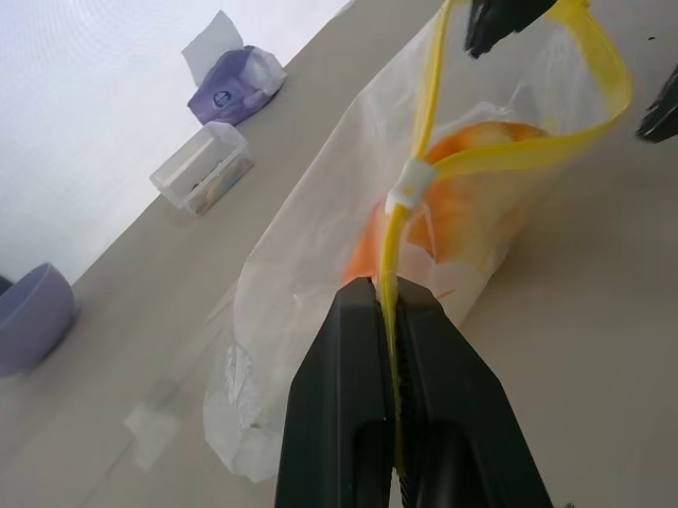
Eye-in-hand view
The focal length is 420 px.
Prompt: Is pixel (481, 35) or pixel (216, 109) the nearer one?
Response: pixel (481, 35)

Prompt: Pixel (121, 60) is how far from pixel (216, 109)? Report lengths in inches. No need to be exact.
Response: about 8 in

Prompt: Which one's nearer, pixel (131, 483) or pixel (140, 133)?
Response: pixel (131, 483)

Prompt: Camera-to-pixel (95, 26) range? Report lengths in inches. No need to be exact.
Response: about 28 in

Prompt: What's the range from the camera to pixel (136, 34)? Report lengths in inches. No need to be exact.
Response: about 29 in

Prompt: Compute the depth of pixel (121, 60) in camera coordinates. Report lengths in inches. No need to be exact.
Response: about 29 in

Prompt: need distance pixel (131, 483) to pixel (95, 26)
Report lengths in inches. No need to be exact.
Response: about 30 in

